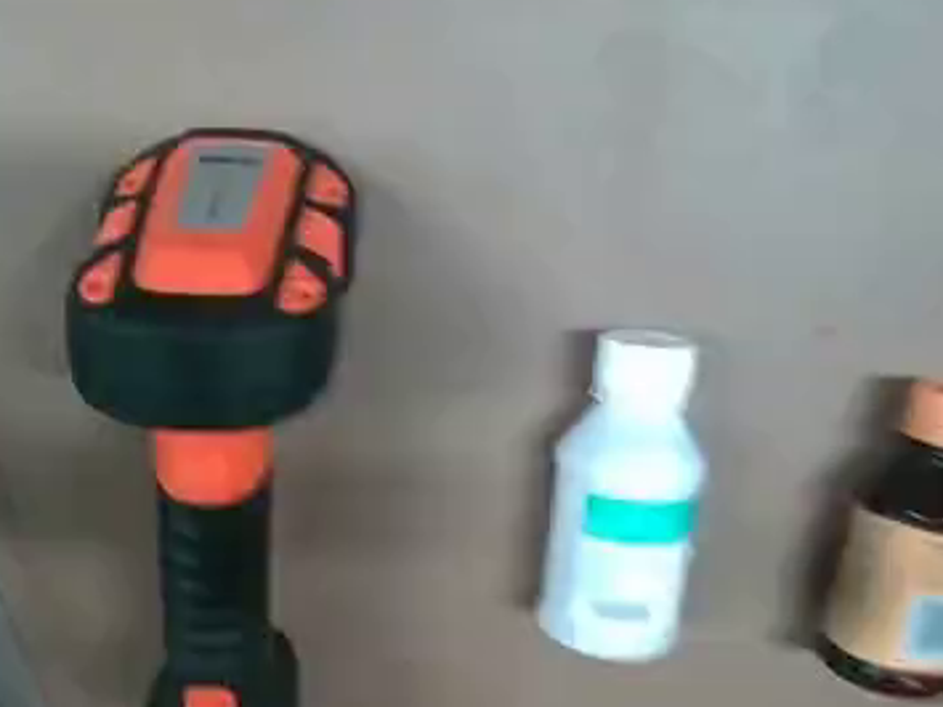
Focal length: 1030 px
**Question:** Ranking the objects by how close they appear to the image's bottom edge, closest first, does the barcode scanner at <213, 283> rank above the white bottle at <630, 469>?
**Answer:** No.

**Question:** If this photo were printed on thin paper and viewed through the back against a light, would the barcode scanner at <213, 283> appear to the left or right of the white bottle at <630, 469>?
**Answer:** Right.

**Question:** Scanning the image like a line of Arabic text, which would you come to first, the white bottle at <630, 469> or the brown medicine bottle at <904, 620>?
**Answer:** The brown medicine bottle.

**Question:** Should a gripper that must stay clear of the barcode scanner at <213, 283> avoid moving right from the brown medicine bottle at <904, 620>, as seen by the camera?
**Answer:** No.

